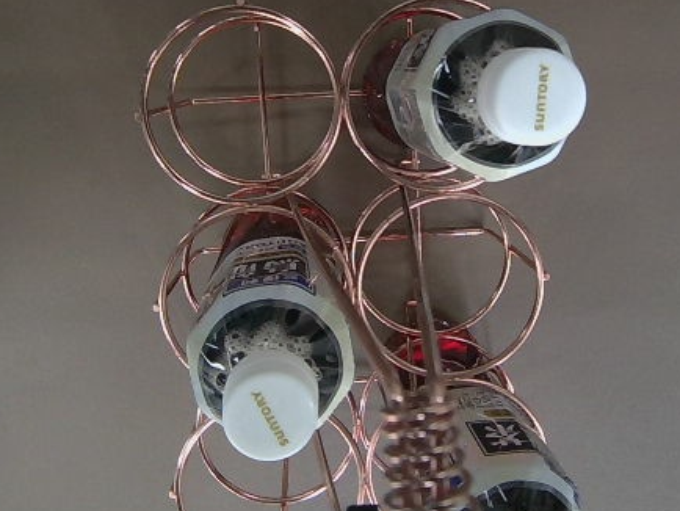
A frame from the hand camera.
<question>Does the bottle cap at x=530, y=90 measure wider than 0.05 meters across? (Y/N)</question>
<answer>N</answer>
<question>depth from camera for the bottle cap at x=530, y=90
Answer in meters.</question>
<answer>0.229 meters</answer>
